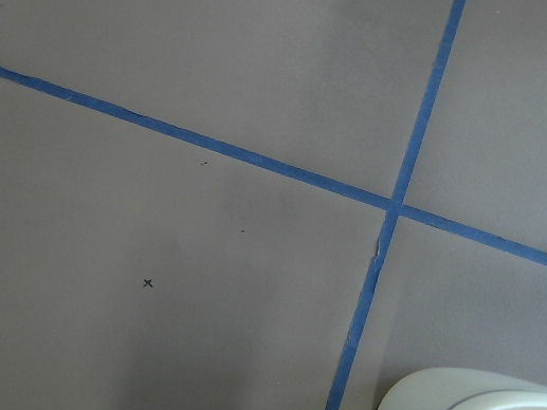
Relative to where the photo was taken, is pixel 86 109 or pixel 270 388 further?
pixel 86 109

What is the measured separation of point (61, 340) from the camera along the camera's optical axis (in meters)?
0.379

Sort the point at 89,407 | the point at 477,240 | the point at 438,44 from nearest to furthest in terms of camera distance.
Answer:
the point at 89,407, the point at 477,240, the point at 438,44

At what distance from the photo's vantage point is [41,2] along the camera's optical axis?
429 mm

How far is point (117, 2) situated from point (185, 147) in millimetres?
149

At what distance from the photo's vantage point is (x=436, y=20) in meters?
0.434

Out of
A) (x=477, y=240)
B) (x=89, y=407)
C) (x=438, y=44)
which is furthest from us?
(x=438, y=44)

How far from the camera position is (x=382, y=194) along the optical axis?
1.328ft

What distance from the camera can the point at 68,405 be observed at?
37.1 centimetres

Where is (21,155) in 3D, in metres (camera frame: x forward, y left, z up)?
(0.403, 0.210, 0.041)

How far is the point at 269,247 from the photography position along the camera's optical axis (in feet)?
1.297

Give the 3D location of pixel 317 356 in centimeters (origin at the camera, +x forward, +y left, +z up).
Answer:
(38.2, -3.4, -11.8)

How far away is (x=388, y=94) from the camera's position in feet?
1.380

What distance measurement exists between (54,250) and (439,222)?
313 millimetres

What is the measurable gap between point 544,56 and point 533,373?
267 millimetres

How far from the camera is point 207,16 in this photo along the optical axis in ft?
1.410

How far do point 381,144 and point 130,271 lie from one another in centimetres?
23.1

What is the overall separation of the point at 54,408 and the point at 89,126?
8.86 inches

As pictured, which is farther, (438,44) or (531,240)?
(438,44)

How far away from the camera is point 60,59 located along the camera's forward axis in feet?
1.375

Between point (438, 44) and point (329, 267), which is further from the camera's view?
point (438, 44)

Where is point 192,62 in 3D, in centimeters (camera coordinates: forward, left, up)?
(42.2, 7.1, 12.4)

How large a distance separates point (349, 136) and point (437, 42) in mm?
118
